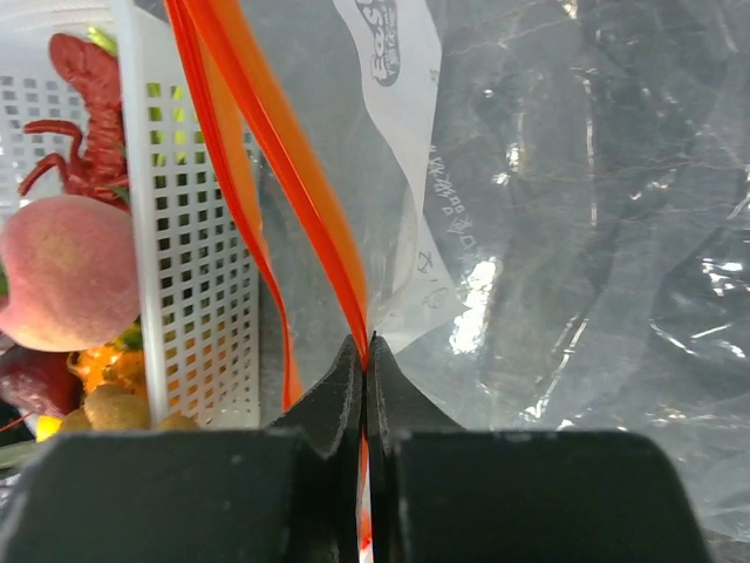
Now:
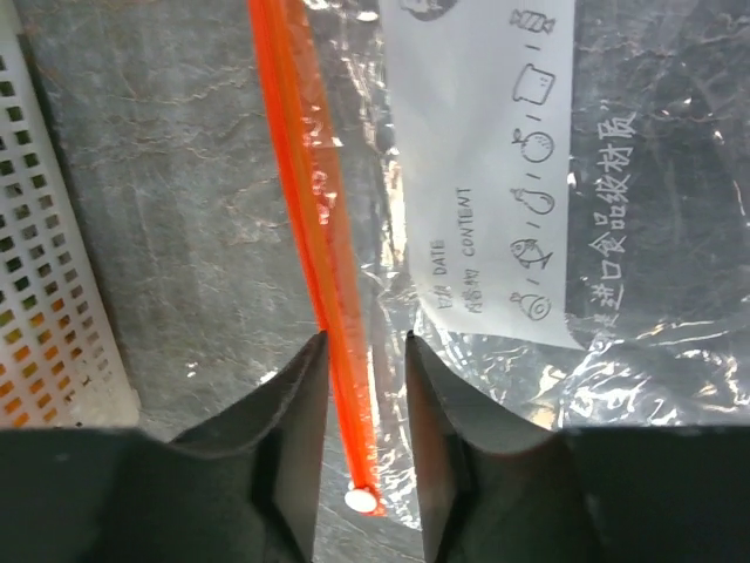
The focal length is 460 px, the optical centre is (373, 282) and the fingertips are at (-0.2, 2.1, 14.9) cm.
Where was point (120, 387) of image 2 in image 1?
[253, 400]
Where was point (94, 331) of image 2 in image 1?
[248, 346]
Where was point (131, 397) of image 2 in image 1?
[257, 411]
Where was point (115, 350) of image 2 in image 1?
[256, 366]
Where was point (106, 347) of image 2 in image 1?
[251, 362]
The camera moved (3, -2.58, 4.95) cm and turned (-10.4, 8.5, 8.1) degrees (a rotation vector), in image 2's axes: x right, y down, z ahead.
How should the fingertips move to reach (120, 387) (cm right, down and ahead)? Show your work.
In image 1: (253, 400)
Lens distortion: small
Without the rotation = (253, 400) rotated by (10.4, -8.5, -8.1) degrees = (195, 338)
Parallax in x = 195 - 120 = 75 px
Pixels from centre = 195 - 373 = -178 px
Depth = (focal length · move right - pixels from centre · move ahead) / parallax = (460 · 3 - (-178) · 4.95) / 75 = (1380 - (-881.1)) / 75 = 2261.1 / 75 = 30.1 cm
Right of the camera ≈ -16.8 cm
Down from the camera ≈ 7.0 cm
Offset = (right, down, depth) - fingertips = (-16.8, 7.0, 30.1) - (-0.2, 2.1, 14.9) = (-16.6, 4.9, 15.2) cm
Between the fingers? no
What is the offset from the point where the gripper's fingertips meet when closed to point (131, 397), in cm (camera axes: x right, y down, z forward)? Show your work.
In image 1: (257, 411)
Lens distortion: small
Without the rotation = (257, 411) rotated by (10.4, -8.5, -8.1) degrees = (201, 348)
Parallax in x = 201 - 131 = 70 px
Pixels from centre = 201 - 373 = -172 px
Depth = (focal length · move right - pixels from centre · move ahead) / parallax = (460 · 3 - (-172) · 4.95) / 70 = (1380 - (-851.4)) / 70 = 2231.4 / 70 = 31.9 cm
Right of the camera = (x - centre x) · depth / focal length = (131 - 373) · 31.9 / 460 = -16.8 cm
Down from the camera = (y - centre y) · depth / focal length = (397 - 282) · 31.9 / 460 = 8.0 cm
Offset = (right, down, depth) - fingertips = (-16.8, 8.0, 31.9) - (-0.2, 2.1, 14.9) = (-16.6, 5.9, 17.0) cm
Between the fingers? no
